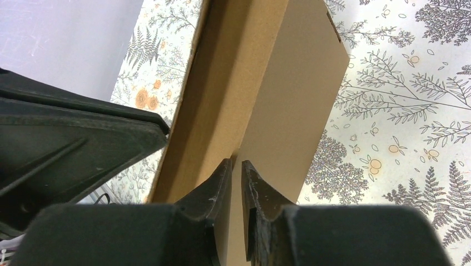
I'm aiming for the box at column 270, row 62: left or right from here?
right
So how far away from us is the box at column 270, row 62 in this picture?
around 14.9 cm
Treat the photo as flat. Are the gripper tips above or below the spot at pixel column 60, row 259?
above
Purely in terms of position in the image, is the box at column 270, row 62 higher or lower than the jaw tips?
higher
